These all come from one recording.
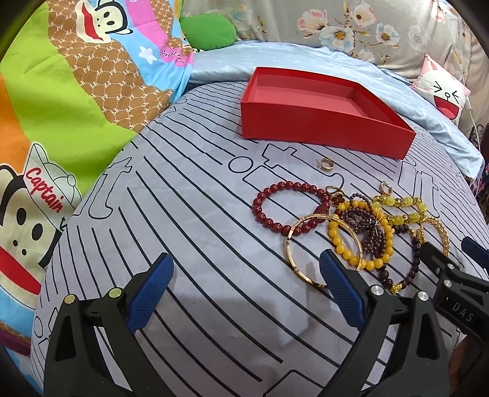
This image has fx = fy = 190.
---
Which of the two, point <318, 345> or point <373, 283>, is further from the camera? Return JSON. {"result": "point <373, 283>"}
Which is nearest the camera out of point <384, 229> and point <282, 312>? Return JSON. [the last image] {"result": "point <282, 312>"}
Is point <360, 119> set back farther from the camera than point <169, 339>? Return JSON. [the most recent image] {"result": true}
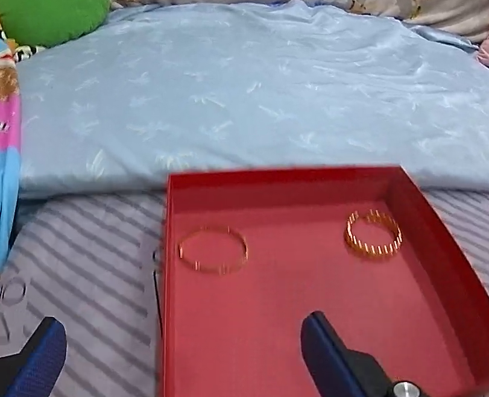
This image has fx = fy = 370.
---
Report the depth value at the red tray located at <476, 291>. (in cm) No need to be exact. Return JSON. {"result_cm": 24}
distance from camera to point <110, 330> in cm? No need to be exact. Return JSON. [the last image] {"result_cm": 25}
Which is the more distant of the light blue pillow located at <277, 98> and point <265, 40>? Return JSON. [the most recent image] {"result": "point <265, 40>"}
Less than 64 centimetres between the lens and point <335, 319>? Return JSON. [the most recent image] {"result": true}
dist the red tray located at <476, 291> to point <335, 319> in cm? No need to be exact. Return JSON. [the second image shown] {"result_cm": 12}
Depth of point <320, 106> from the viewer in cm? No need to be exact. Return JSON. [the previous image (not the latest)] {"result_cm": 30}
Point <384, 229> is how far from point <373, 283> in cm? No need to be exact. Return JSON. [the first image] {"result_cm": 5}
